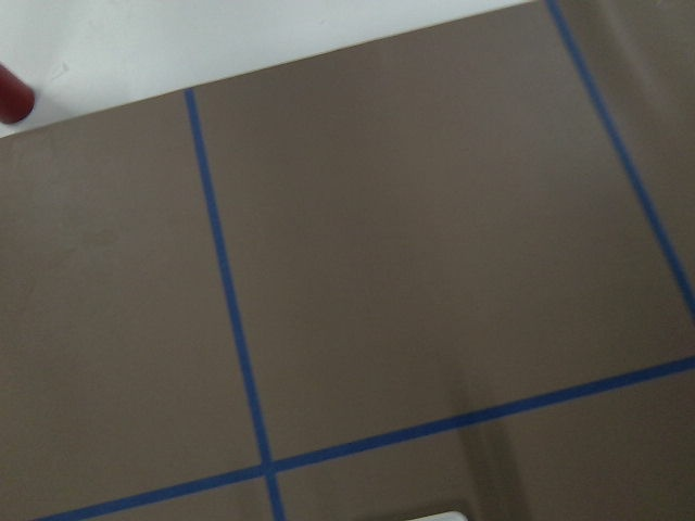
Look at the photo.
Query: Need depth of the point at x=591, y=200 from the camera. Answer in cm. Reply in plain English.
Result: Approximately 48.1 centimeters.
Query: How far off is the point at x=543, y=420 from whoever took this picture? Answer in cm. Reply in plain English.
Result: The camera is 43.5 centimeters from the point at x=543, y=420.
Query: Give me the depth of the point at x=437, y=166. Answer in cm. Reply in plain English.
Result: Its depth is about 50.1 centimeters.
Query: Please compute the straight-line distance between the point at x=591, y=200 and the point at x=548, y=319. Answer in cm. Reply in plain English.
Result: Just about 12.4 centimeters.
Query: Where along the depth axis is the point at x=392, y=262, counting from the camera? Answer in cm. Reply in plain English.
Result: About 48.0 centimeters.
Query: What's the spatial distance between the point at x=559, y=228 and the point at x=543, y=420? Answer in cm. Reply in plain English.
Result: Roughly 17.6 centimeters in a straight line.
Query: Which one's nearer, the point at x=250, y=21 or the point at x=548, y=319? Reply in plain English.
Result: Closer: the point at x=548, y=319
